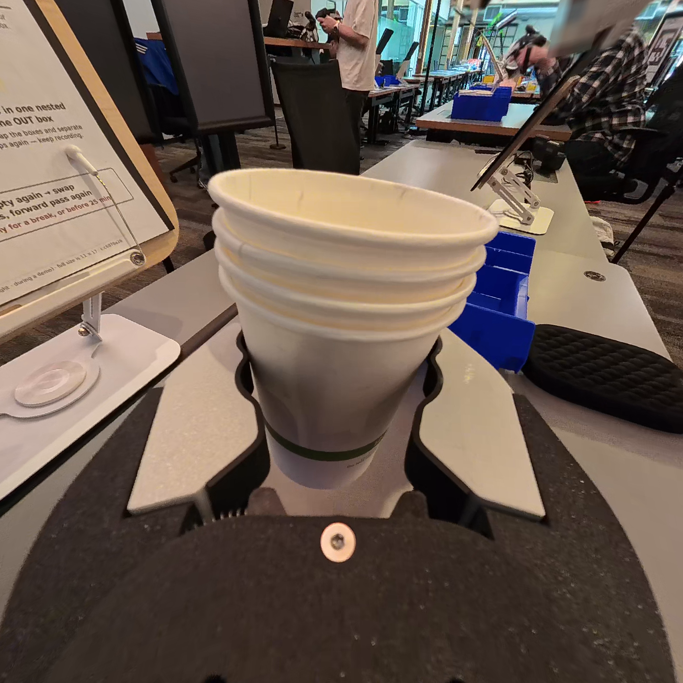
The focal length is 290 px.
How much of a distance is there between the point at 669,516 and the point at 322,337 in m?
0.375

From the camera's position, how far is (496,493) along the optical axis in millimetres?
61

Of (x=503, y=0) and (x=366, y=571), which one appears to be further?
(x=503, y=0)

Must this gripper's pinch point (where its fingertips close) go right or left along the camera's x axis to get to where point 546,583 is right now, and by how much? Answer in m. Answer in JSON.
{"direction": "right", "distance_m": 0.035}

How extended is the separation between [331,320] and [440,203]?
0.258 ft

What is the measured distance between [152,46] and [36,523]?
2992 mm

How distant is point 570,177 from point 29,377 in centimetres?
166.7

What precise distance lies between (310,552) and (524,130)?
76.7 centimetres

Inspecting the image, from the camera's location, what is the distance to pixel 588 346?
377mm

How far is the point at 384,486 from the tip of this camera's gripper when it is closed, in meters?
0.186

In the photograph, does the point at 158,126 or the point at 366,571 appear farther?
the point at 158,126

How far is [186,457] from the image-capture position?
0.067 meters

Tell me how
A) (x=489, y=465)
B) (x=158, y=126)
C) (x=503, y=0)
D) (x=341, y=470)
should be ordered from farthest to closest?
(x=503, y=0) > (x=158, y=126) > (x=341, y=470) > (x=489, y=465)

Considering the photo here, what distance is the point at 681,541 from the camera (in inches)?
9.38

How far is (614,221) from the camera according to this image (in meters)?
2.577

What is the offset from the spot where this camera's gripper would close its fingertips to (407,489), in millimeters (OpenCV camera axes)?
(60, 142, 115)

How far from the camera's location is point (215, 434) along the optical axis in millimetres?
73

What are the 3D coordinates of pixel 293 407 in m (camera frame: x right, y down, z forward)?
(-0.018, 0.024, 0.105)

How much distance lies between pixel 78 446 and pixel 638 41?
257.5 centimetres

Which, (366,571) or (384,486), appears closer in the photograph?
(366,571)

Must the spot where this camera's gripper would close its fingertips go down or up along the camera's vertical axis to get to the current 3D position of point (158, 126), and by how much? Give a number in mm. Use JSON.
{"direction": "up", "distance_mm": 610}

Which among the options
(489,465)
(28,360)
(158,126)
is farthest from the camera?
(158,126)

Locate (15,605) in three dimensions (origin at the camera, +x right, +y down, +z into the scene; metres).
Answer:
(-0.051, 0.041, 0.045)

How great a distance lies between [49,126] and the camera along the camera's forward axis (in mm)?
223

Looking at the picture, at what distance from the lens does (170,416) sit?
77 millimetres

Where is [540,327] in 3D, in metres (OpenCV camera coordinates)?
(0.279, -0.020, 0.401)

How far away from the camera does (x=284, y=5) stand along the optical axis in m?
1.985
